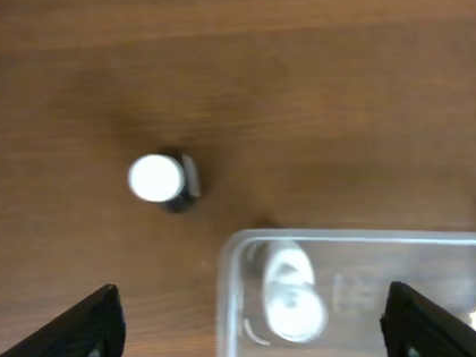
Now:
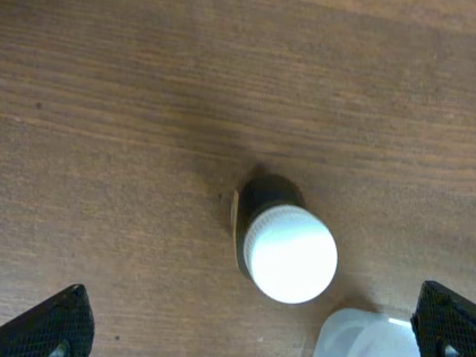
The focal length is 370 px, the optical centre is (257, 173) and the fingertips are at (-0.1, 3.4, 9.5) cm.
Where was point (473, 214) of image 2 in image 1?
[331, 148]
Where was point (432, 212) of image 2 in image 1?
[302, 153]
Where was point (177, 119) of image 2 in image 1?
[111, 132]
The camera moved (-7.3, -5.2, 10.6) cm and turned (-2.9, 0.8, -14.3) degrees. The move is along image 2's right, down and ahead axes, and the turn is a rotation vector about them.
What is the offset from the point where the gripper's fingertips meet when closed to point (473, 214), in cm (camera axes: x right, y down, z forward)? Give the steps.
Same point in image 1: (331, 148)
Lens distortion: small
Without the rotation = (331, 148) rotated by (2.9, -0.8, 14.3) degrees = (332, 148)
Parallax in x = 332 - 473 = -141 px
Pixels from centre = 332 - 257 = 75 px
Depth = (focal length * move right - pixels from centre * move ahead) / parallax = (370 * (-7.3) - 75 * 10.6) / (-141) = (-2701 - 795) / (-141) = -3496 / (-141) = 24.8 cm
Right of the camera = (x - centre x) * depth / focal length = (473 - 257) * 24.8 / 370 = 14.5 cm
Down from the camera = (y - centre y) * depth / focal length = (214 - 173) * 24.8 / 370 = 2.7 cm
From the fingertips = (right, down, depth) - fingertips = (14.5, 2.7, 24.8) - (-0.1, 3.4, 9.5) = (14.6, -0.7, 15.3) cm
Is that point where the fingertips would close? no
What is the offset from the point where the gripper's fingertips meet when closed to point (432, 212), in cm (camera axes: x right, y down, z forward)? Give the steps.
Same point in image 1: (302, 153)
Lens distortion: small
Without the rotation = (302, 153) rotated by (2.9, -0.8, 14.3) degrees = (303, 146)
Parallax in x = 303 - 432 = -129 px
Pixels from centre = 303 - 257 = 46 px
Depth = (focal length * move right - pixels from centre * move ahead) / parallax = (370 * (-7.3) - 46 * 10.6) / (-129) = (-2701 - 487.6) / (-129) = -3188.6 / (-129) = 24.7 cm
Right of the camera ≈ 11.8 cm
Down from the camera ≈ 2.7 cm
From the fingertips = (right, down, depth) - fingertips = (11.8, 2.7, 24.7) - (-0.1, 3.4, 9.5) = (11.9, -0.7, 15.2) cm
Is that point where the fingertips would close? no
